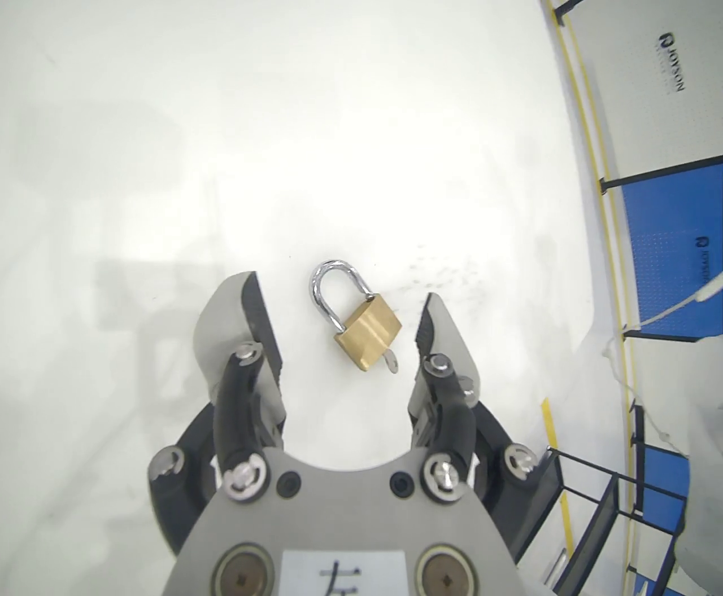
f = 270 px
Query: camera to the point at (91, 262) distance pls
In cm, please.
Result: 11.9 centimeters
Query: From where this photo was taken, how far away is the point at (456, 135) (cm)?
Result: 24.0 centimeters
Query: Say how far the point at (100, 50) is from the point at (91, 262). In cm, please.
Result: 10.3 centimeters
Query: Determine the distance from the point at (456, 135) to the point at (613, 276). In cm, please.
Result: 316.9 centimeters
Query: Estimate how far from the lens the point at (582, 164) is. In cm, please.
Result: 199.8 centimeters
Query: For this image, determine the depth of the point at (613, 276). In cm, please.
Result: 237.6 centimeters
